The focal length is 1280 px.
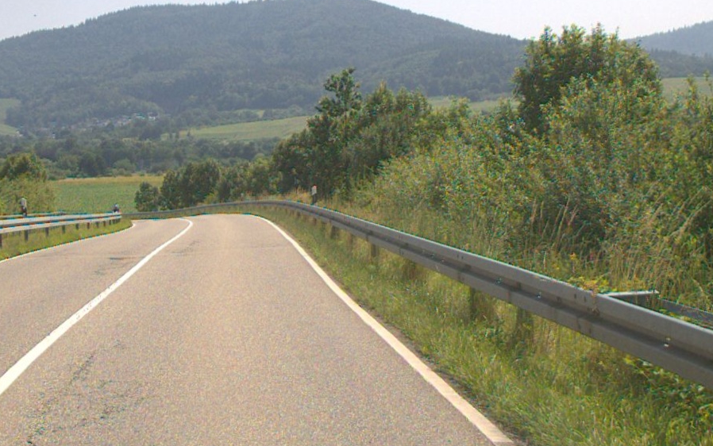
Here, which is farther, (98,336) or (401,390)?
(98,336)

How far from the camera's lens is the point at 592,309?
869 cm

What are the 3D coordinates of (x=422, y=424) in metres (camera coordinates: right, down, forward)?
(0.38, 1.14, 7.69)

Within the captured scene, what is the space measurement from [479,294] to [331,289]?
461cm

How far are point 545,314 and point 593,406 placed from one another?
350 centimetres

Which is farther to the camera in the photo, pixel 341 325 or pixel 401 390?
pixel 341 325

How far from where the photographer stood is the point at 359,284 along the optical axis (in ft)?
53.2

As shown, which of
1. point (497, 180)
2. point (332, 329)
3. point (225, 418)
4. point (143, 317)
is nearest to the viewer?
point (225, 418)

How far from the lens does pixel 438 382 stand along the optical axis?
9.14m

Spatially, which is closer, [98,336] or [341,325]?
[98,336]

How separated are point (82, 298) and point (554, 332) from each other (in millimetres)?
7158

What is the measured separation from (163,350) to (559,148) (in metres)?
8.30

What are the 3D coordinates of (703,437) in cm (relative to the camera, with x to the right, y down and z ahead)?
(171, 101, 661)

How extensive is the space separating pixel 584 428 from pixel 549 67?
22.5 meters

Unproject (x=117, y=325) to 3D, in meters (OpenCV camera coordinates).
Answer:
(-2.34, 0.97, 12.47)

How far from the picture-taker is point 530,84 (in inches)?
1129

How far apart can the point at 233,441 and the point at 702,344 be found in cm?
255

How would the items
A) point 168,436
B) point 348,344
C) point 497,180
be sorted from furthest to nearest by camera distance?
point 497,180 > point 348,344 > point 168,436

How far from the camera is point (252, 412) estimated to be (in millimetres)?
7909

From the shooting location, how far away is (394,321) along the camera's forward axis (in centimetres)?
1286

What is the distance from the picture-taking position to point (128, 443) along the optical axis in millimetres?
7026

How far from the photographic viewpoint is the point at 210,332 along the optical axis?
11.8 m

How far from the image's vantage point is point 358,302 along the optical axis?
14.8 metres
